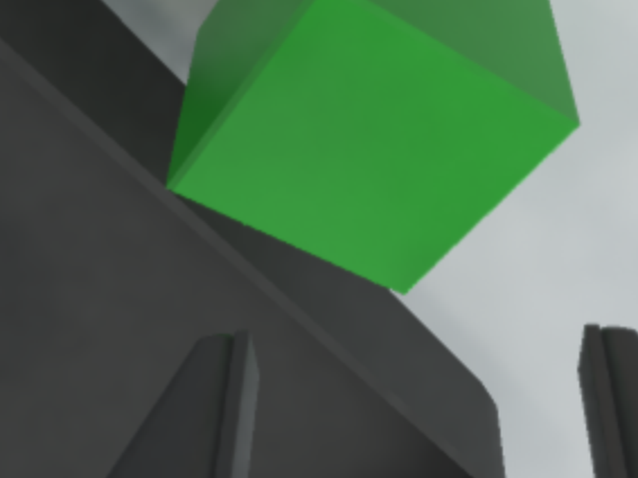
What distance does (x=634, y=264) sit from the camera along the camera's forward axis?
17.3 centimetres

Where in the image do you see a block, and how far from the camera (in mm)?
(370, 77), 106 mm

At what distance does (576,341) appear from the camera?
0.188 meters

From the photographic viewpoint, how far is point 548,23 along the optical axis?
0.123 m

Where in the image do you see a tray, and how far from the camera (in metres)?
(46, 291), 0.177 metres

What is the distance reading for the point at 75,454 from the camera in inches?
8.31

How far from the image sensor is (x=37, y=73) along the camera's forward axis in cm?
12.1

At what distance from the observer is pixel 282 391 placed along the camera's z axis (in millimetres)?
195
